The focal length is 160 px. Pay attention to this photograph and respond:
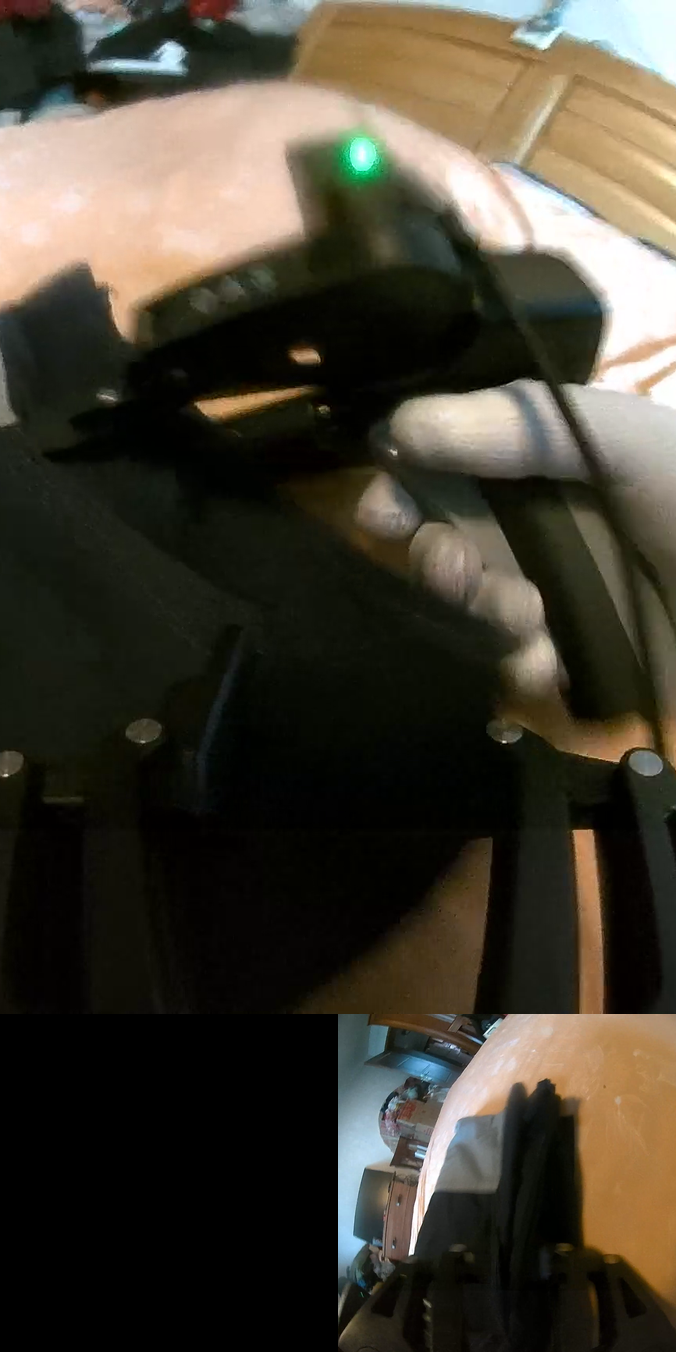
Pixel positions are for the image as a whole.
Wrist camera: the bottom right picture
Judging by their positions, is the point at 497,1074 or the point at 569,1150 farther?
the point at 497,1074

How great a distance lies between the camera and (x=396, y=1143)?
163.9cm

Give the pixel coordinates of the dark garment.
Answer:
(538, 1169)

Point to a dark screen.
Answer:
(371, 1203)

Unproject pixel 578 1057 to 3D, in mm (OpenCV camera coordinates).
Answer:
(72, -127, 112)

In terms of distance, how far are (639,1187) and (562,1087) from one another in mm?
117

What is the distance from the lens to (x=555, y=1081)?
0.14 m

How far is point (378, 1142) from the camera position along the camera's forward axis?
1.54m

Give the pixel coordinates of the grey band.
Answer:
(473, 1154)

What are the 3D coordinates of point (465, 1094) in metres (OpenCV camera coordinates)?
(-0.153, -0.319, 0.502)

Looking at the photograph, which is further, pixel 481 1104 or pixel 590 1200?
pixel 481 1104

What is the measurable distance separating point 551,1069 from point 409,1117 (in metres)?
1.88

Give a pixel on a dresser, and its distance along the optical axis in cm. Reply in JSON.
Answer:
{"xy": [398, 1216], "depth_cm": 129.5}

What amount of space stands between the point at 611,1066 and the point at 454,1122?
50.0 centimetres

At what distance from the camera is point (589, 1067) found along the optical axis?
0.332 ft

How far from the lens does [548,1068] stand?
151 millimetres

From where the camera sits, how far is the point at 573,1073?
0.390 feet

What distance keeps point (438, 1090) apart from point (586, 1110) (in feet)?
7.49

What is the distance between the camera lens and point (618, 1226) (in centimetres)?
7.0

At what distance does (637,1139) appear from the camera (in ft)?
0.22

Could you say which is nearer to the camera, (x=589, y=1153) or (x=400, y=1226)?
(x=589, y=1153)
